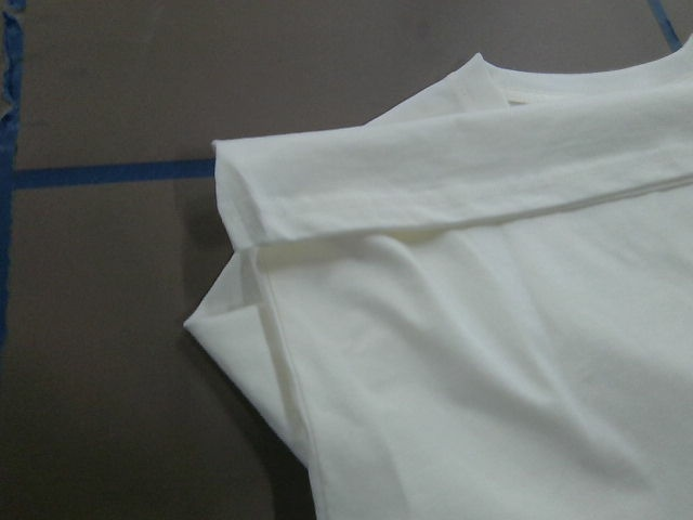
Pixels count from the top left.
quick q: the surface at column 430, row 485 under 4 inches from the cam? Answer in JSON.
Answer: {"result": false}
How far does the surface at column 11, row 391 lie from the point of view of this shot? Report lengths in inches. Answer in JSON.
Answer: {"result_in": 7.8}
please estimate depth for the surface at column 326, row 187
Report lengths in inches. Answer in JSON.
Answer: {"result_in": 9.4}
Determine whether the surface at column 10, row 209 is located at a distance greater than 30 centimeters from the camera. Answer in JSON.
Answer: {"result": false}
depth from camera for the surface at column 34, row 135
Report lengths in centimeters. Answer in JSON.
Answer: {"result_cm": 23.9}
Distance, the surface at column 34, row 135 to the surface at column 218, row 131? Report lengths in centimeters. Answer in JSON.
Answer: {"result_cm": 8.5}
